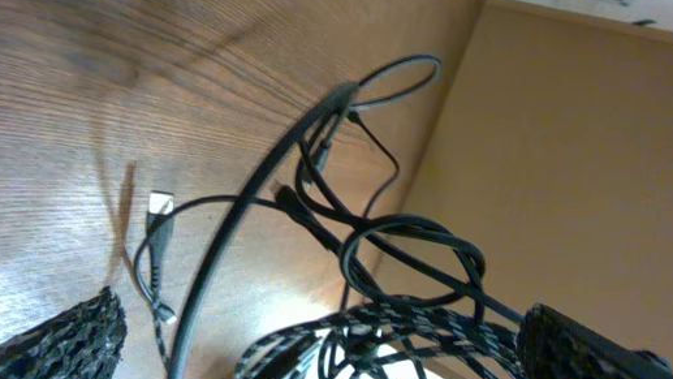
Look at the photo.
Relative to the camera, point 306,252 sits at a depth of 21.0 inches.
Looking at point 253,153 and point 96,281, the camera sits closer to point 96,281.
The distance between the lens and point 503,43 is 37.5 inches.
